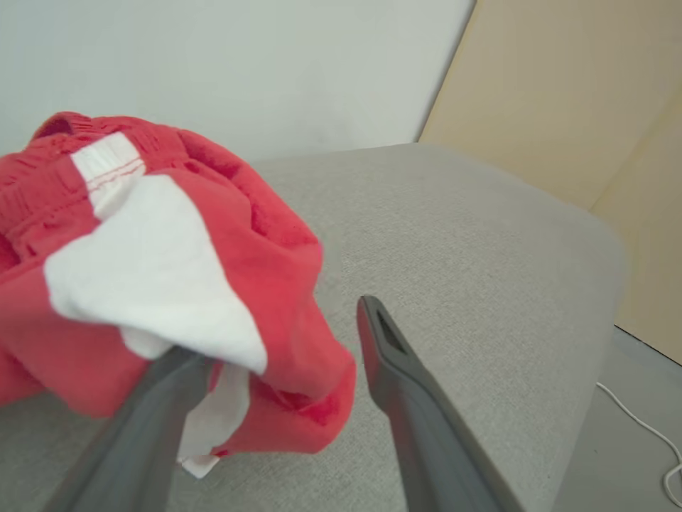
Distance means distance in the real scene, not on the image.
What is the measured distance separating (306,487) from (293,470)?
0.033ft

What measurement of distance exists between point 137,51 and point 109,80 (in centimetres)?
6.1

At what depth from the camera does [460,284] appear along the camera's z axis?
0.329 m

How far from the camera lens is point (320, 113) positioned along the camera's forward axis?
82.7 centimetres

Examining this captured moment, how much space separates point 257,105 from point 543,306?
0.616 metres

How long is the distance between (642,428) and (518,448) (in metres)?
0.892

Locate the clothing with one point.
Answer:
[125,264]

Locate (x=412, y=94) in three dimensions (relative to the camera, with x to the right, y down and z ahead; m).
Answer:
(0.184, -0.426, 0.975)

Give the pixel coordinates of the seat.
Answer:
[480, 235]

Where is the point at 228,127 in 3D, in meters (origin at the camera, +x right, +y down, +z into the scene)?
(-0.223, -0.254, 0.679)

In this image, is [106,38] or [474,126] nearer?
[106,38]

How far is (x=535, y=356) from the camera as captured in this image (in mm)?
279

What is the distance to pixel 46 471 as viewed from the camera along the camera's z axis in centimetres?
13.0

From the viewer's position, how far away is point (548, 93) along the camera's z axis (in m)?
0.751

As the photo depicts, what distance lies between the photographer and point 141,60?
0.509m

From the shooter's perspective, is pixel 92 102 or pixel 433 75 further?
pixel 433 75

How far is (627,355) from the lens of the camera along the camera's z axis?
3.047 feet

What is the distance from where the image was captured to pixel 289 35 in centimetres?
66.7

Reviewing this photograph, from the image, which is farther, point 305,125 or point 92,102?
point 305,125
